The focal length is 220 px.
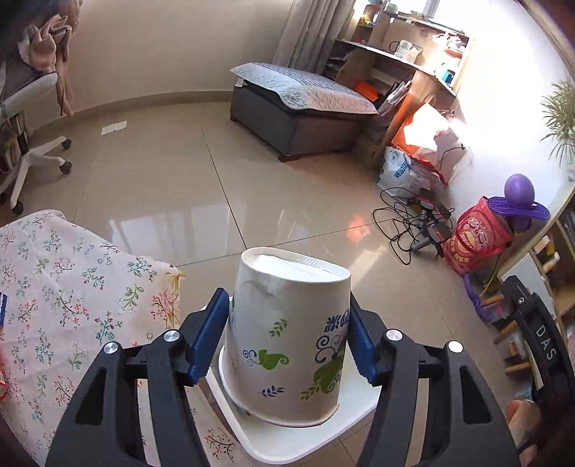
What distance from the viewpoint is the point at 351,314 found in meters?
0.096

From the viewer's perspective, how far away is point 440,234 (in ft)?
2.574

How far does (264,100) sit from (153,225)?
2.399 feet

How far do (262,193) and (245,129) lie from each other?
0.558 m

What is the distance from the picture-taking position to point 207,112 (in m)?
1.199

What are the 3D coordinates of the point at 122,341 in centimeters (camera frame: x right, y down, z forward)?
(-17.8, 11.5, 17.7)

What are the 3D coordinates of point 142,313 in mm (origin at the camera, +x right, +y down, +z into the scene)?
(-174, 94, 223)

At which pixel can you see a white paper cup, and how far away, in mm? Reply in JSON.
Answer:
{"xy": [287, 337], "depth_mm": 82}

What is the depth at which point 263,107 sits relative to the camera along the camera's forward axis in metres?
0.913

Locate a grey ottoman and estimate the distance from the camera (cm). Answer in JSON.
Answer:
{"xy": [294, 107], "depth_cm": 73.1}

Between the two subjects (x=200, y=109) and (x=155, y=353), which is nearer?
(x=155, y=353)

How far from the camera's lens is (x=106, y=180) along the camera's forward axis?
656 millimetres

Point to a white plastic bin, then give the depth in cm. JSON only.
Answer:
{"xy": [359, 413], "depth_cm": 20.3}

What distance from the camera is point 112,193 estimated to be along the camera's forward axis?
24.67 inches

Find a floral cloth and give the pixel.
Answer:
(64, 305)

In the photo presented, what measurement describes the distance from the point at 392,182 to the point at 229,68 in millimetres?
1329

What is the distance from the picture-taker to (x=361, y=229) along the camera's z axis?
824 millimetres

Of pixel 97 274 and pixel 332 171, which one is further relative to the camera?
pixel 332 171

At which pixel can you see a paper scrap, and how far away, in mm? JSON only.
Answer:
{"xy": [114, 127], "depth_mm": 902}

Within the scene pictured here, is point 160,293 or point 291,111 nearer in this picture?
point 160,293

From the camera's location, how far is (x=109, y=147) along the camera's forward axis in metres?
0.781

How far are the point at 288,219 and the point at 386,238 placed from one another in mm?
416
